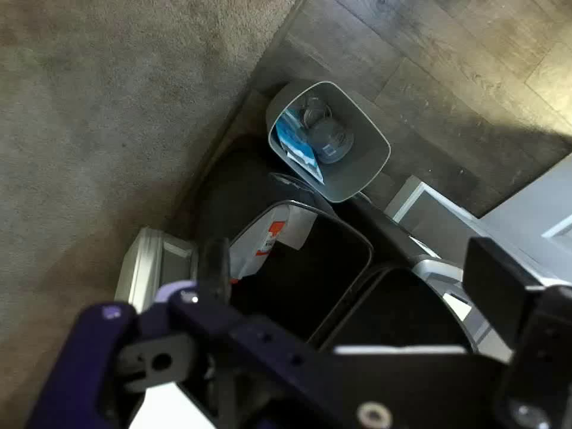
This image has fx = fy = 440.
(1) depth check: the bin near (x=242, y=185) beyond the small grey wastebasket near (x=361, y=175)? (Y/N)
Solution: N
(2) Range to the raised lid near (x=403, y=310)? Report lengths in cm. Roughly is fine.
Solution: 78 centimeters
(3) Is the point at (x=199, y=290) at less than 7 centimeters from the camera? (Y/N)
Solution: N
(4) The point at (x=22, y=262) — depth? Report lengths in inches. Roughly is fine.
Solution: 49 inches
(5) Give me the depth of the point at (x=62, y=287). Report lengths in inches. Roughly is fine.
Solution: 52 inches
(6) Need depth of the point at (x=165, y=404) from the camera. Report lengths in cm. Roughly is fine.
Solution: 79 centimeters
